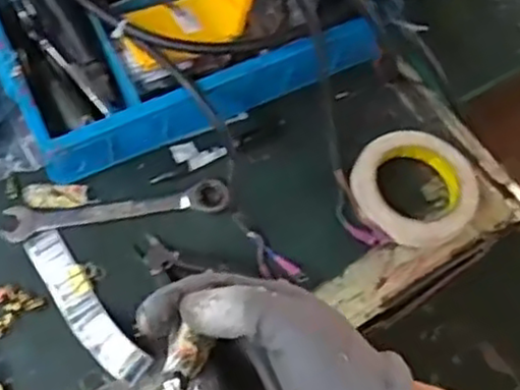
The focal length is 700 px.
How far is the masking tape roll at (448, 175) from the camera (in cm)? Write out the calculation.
Edges: (349, 188), (479, 188)
True size parallel to the image plane ~ 11.9 cm
Apparent size = 479 - 349 = 130 px
Depth = focal length * true size / apparent size = 700 * 11.9 / 130 = 64.1 cm
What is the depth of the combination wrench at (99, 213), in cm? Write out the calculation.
Edges: (0, 231), (229, 198)
True size parallel to the image plane ~ 21.1 cm
Apparent size = sqrt((229 - 0)**2 + (231 - 198)**2) = 231 px
Depth = focal length * true size / apparent size = 700 * 21.1 / 231 = 63.9 cm
